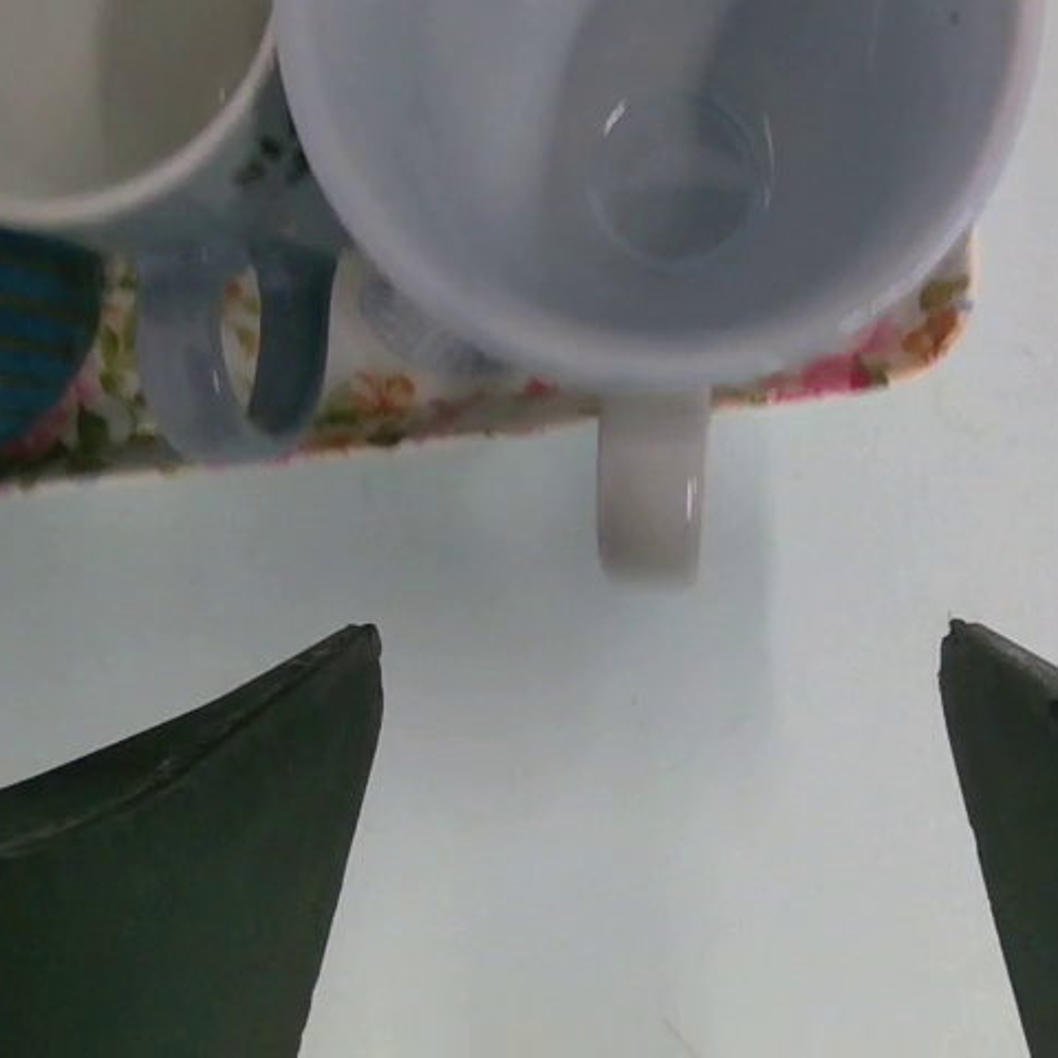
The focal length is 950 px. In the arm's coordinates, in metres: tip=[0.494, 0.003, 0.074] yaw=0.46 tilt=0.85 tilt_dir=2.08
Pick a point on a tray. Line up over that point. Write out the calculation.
Tray: at (415, 391)
Going straight down, the gripper lands at: (680, 611)
Error right in the image ≈ -0.057 m
Error up in the image ≈ 0.048 m
Image right, in the arm's axes = (cos(yaw), sin(yaw)) = (cos(0.46), sin(0.46)) = (0.896, 0.444)
Image up, in the arm's axes = (-sin(yaw), cos(yaw)) = (-0.444, 0.896)
Move = error right × image right + error up × image up = -0.057 × (0.896, 0.444) + 0.048 × (-0.444, 0.896) = (-0.072, 0.018) m
Goal = tip + move = (0.494, 0.003) + (-0.072, 0.018) = (0.422, 0.021) m
Distance to move = √((-0.072)² + 0.018²) = 0.074 m
Lined up already (within 0.02 m)? 0.074 ≥ 0.02, so no
